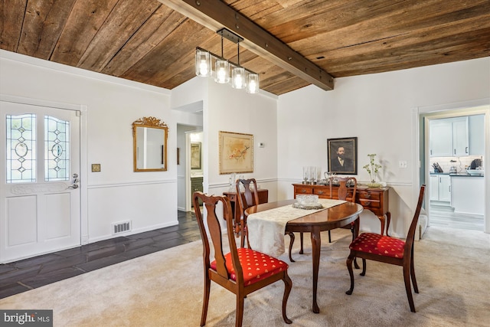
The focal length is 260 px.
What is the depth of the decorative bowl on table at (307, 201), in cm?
280.5
